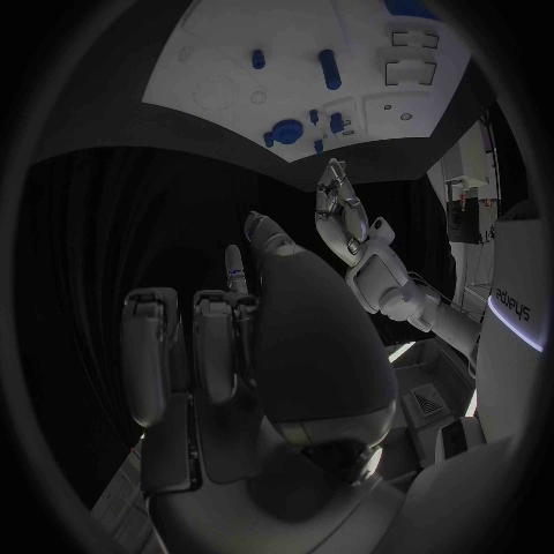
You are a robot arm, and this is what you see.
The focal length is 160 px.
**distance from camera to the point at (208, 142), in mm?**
~262 mm

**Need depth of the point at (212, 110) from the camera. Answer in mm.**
~175 mm

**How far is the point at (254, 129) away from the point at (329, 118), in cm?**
~14.3 cm

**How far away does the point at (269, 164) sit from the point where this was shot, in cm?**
~43.5 cm

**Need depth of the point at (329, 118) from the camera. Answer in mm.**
~212 mm

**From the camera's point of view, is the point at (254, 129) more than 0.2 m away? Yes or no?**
Yes

